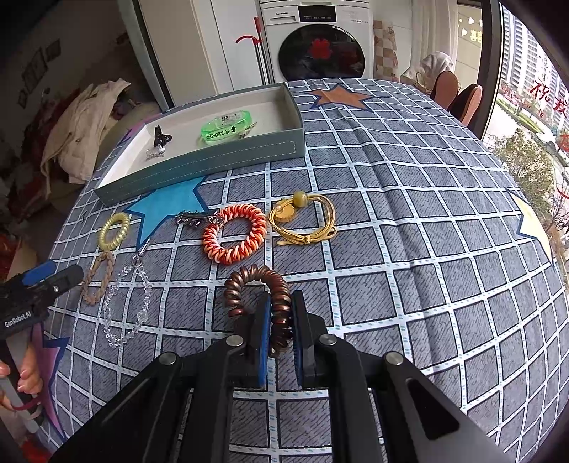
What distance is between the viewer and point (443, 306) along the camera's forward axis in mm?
118

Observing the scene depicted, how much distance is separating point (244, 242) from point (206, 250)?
3.2cm

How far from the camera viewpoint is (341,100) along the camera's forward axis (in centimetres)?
32.2

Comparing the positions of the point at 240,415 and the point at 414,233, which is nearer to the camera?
the point at 240,415

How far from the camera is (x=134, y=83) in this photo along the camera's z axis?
80.1cm

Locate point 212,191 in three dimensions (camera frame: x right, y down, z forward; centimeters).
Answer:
(-6.9, -5.4, 21.6)

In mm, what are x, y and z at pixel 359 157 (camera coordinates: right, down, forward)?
(88, -94, 216)

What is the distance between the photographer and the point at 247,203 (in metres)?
0.199

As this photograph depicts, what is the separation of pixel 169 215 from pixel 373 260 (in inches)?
7.76

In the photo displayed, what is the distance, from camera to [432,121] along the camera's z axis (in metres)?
0.260

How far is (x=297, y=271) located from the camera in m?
0.153

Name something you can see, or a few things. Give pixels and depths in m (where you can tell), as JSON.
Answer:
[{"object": "checked cloth", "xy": [409, 221], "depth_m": 0.161}, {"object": "clear bead chain", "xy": [125, 299]}, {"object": "yellow cord tie", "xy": [302, 221]}, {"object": "orange coil tie", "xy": [235, 235]}, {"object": "black clip", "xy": [161, 137], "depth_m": 0.294}, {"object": "brown coil hair tie", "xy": [258, 285]}]

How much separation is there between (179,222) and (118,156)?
0.737ft

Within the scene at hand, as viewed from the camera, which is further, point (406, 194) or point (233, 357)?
point (406, 194)

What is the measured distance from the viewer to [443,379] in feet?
0.298

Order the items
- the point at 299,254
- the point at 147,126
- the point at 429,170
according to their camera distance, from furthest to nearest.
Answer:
the point at 147,126 → the point at 429,170 → the point at 299,254

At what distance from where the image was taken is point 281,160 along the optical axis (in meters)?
0.229

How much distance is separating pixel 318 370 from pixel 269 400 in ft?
0.230
